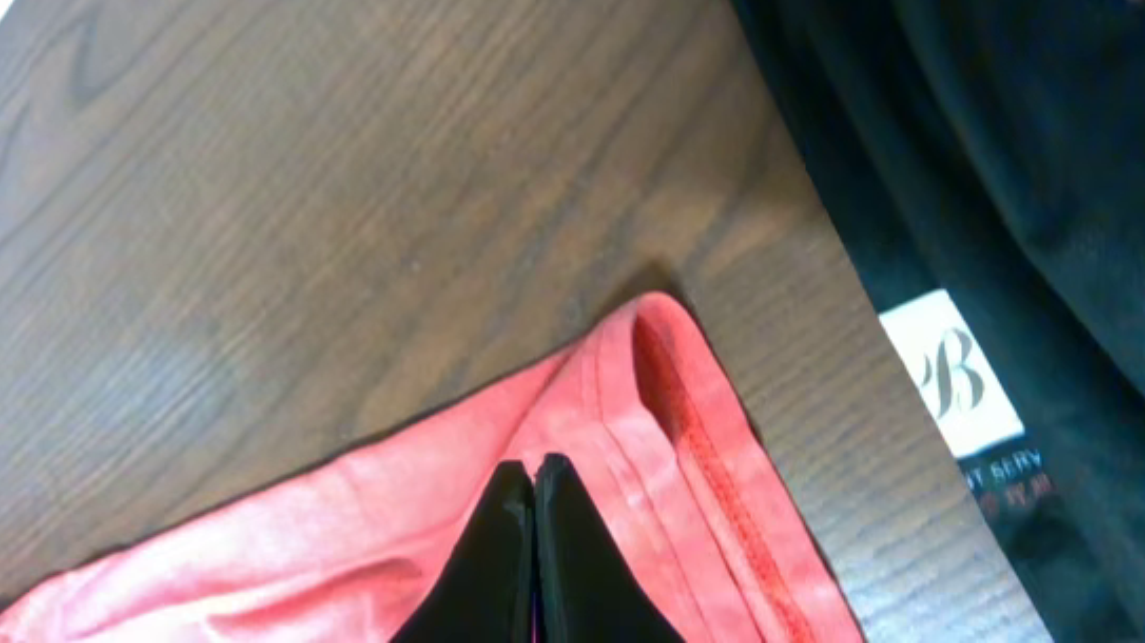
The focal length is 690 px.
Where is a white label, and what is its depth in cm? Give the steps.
Pixel: (958, 380)
Endpoints: (912, 300), (992, 448)
Span in pixels = √((992 − 912)² + (448 − 300)²) = 168 px
Real span ≈ 3.8 cm
Distance = focal length × real span ÷ span in pixels = 690 × 3.8 ÷ 168 = 15.6 cm
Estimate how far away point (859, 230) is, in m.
0.17
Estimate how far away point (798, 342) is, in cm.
18.0
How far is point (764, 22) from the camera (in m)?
0.18
